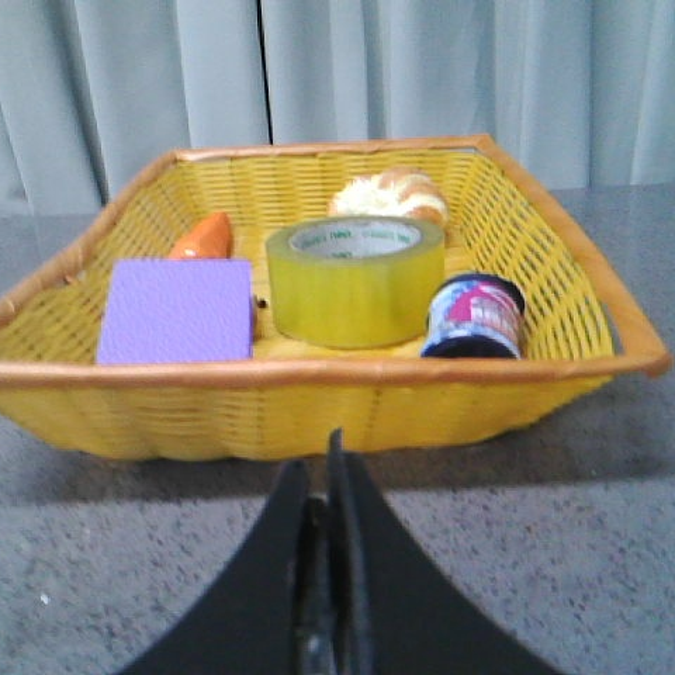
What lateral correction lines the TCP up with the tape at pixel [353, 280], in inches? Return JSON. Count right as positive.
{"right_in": 0.7}
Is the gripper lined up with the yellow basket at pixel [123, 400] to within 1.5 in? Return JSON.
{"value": false}
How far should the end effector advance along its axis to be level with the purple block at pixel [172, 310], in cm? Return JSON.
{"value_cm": 17.5}
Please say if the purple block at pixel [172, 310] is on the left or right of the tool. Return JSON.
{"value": "left"}
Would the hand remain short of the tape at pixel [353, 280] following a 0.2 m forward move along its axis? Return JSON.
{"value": true}
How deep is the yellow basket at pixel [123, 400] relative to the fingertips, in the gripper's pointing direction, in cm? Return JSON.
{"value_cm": 13.9}
